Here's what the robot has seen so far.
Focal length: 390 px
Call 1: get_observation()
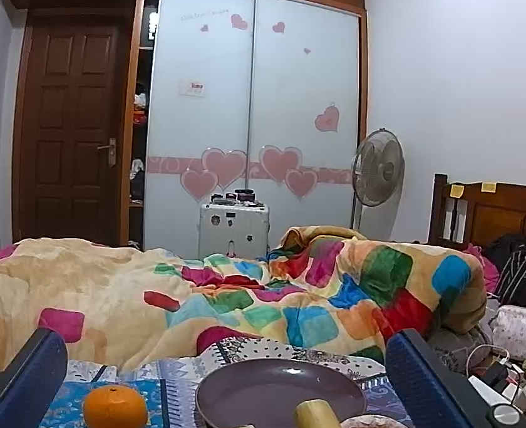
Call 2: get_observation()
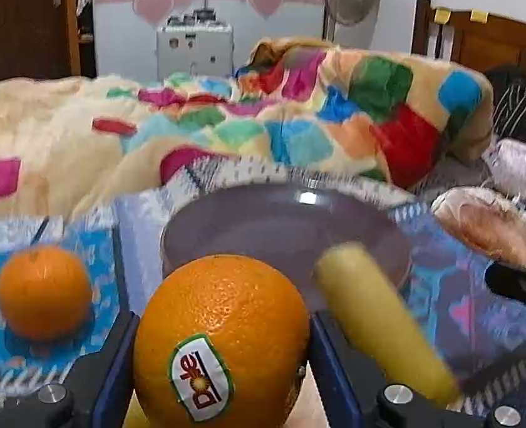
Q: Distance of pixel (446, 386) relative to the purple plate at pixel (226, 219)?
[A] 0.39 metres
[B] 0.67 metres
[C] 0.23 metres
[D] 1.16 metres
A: [C] 0.23 metres
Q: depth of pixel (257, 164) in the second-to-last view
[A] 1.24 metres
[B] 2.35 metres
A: [B] 2.35 metres
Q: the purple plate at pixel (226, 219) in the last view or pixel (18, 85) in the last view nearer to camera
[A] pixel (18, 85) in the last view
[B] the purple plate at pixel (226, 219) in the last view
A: [B] the purple plate at pixel (226, 219) in the last view
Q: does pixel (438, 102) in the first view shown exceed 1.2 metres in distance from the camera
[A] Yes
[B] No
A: [A] Yes
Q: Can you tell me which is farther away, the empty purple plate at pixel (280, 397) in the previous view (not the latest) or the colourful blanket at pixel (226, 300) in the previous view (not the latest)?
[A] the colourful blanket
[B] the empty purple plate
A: [A] the colourful blanket
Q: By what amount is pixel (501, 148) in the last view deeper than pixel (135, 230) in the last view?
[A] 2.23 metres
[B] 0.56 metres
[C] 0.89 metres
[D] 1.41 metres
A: [B] 0.56 metres
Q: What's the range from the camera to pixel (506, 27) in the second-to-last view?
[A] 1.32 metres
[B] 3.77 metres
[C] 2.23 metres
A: [A] 1.32 metres
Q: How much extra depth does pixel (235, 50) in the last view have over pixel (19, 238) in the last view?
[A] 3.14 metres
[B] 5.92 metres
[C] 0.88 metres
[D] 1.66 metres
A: [D] 1.66 metres
